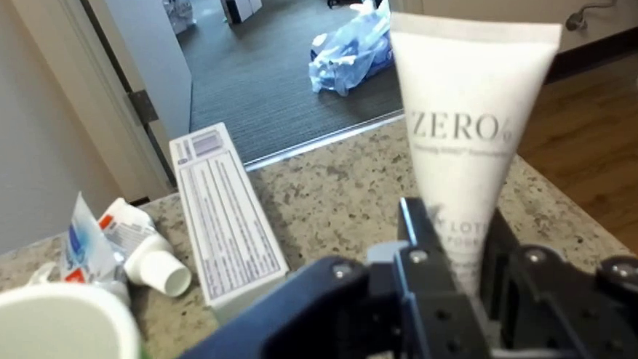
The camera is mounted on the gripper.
(1) Hey, which is nearer the camera, the white tube at (470, 99) or the counter at (344, 201)?
A: the white tube
B: the counter
Solution: A
(2) Hey, which is nearer the camera, the point at (307, 46) or the point at (361, 38)?
A: the point at (361, 38)
B: the point at (307, 46)
Solution: A
(3) Hey, which is nearer the camera, the point at (100, 331) or the point at (197, 48)?
A: the point at (100, 331)
B: the point at (197, 48)
Solution: A
(4) Hey, which is nearer the camera, the point at (346, 162) or the point at (254, 203)?
A: the point at (346, 162)
B: the point at (254, 203)
Solution: B
(5) dist the white tube at (470, 99) to the point at (254, 203)?
A: 236 mm
B: 73 mm
C: 131 mm
Solution: C
(6) Tell me the distance from the camera to the point at (272, 203).
A: 171 mm
B: 293 mm
Solution: B
(7) Give the 3D distance separating the counter at (344, 201) and the point at (100, 331).
A: 163 mm
B: 234 mm
Solution: A
